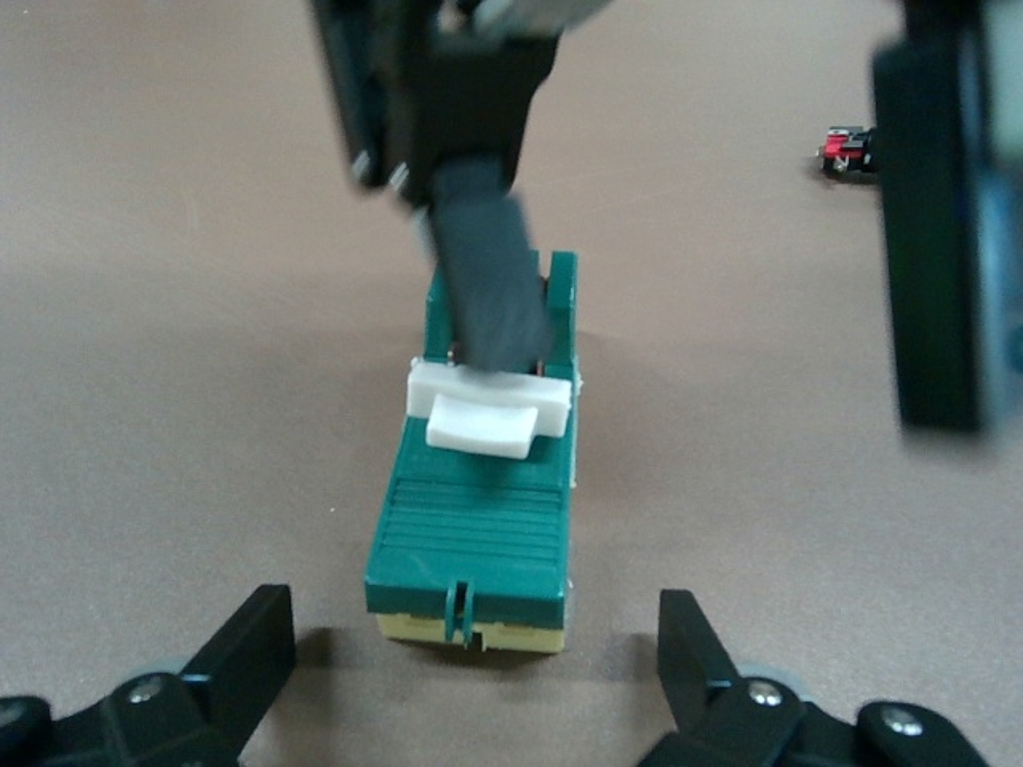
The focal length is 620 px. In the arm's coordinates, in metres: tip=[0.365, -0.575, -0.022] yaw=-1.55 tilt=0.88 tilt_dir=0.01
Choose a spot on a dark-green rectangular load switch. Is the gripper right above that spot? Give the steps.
Dark-green rectangular load switch: pixel (475, 545)
Going straight down, the gripper lands at: (477, 624)
Error right in the image ≈ 0.002 m
Error up in the image ≈ 0.000 m
Image right, in the arm's axes = (cos(yaw), sin(yaw)) = (cos(-1.55), sin(-1.55)) = (0.021, -1.000)
Image up, in the arm's axes = (-sin(yaw), cos(yaw)) = (1.000, 0.021)
Move = error right × image right + error up × image up = 0.002 × (0.021, -1.000) + 0.000 × (1.000, 0.021) = (0.000, -0.002) m
New position = tip + move = (0.365, -0.575) + (0.000, -0.002) = (0.365, -0.577) m
Length of the move = √(0.000² + (-0.002)²) = 0.002 m
Lined up (within 0.02 m)? 0.002 < 0.02, so yes
